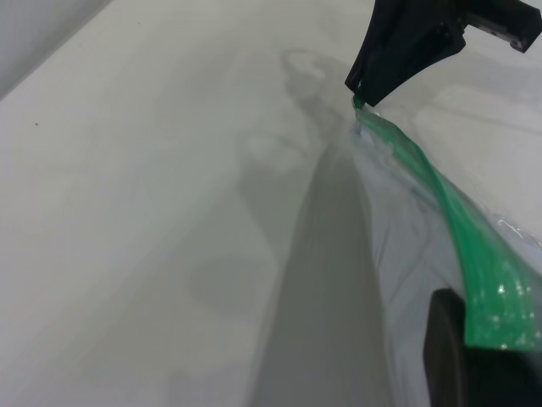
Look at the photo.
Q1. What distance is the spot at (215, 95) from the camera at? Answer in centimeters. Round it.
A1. 46 centimetres

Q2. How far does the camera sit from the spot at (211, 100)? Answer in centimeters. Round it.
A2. 45 centimetres

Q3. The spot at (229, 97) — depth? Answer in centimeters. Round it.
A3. 46 centimetres

